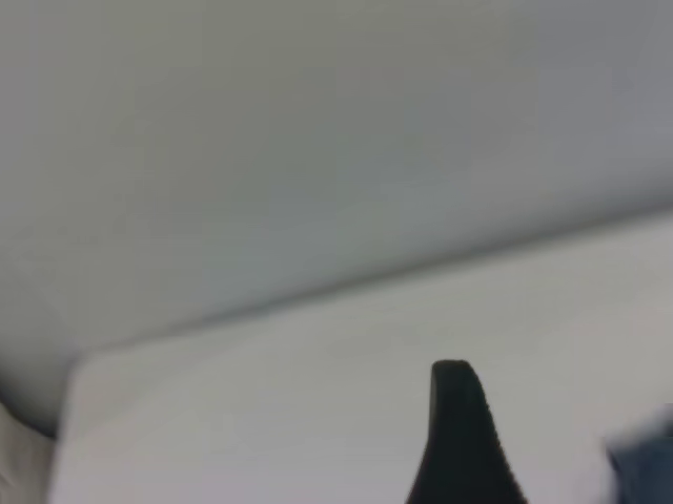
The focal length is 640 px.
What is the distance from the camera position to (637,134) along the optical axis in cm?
59.4

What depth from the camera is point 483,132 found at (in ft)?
1.852

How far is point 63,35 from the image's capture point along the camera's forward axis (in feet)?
1.470

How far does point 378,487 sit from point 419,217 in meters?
0.255

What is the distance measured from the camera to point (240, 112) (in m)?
0.512

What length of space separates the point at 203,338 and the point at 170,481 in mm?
154

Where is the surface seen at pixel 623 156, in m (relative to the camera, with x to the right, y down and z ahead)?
(0.262, -0.097, 0.611)

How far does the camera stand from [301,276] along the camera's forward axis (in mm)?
657

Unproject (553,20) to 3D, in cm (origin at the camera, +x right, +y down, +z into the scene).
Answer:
(16.1, -18.4, 49.9)

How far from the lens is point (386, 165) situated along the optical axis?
573 millimetres

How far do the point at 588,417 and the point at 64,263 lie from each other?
46.7 cm

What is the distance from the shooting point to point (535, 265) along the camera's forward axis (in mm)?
628

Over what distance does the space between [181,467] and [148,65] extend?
1.100ft

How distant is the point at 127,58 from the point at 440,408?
0.434 meters

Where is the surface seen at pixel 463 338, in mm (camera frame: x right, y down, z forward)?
(108, 72, 586)

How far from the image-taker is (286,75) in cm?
49.5

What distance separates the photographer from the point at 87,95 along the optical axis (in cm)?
48.1

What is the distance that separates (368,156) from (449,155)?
0.074 metres
